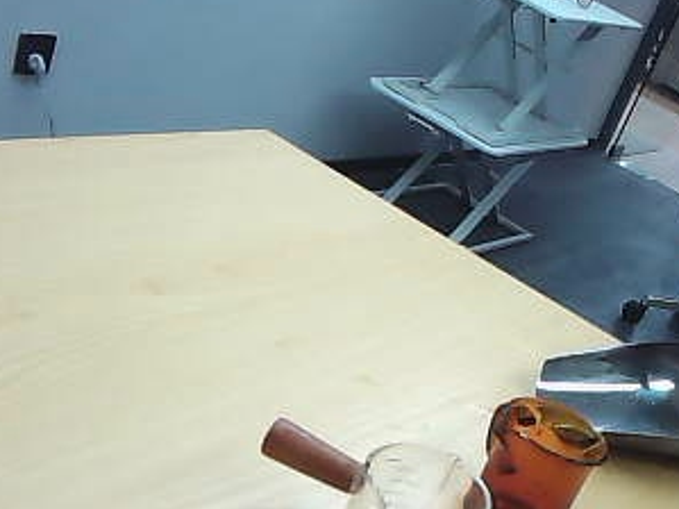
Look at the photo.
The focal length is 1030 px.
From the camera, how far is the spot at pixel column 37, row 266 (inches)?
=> Roughly 24.5 inches
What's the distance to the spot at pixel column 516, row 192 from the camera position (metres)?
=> Roughly 3.853 metres
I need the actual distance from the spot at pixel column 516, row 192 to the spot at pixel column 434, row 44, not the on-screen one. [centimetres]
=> Roughly 75.9 centimetres
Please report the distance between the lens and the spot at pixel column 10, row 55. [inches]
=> Roughly 86.2 inches
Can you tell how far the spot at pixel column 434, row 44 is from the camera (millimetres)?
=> Roughly 3332 millimetres
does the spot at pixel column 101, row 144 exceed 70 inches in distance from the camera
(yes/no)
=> No
